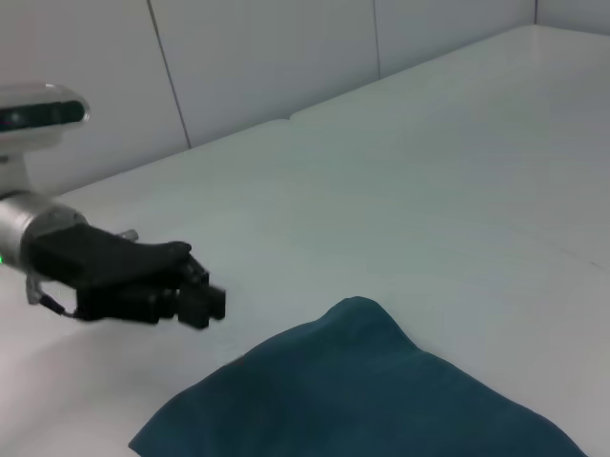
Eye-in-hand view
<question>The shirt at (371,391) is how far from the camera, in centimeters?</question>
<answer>44.0 centimeters.</answer>
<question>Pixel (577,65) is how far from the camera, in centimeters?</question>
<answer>92.9 centimeters.</answer>
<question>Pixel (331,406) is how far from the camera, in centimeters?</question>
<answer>43.0 centimeters.</answer>
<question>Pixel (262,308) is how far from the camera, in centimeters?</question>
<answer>54.8 centimeters.</answer>
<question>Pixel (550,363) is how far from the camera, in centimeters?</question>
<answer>43.7 centimeters.</answer>
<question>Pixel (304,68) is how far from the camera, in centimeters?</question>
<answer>95.9 centimeters.</answer>
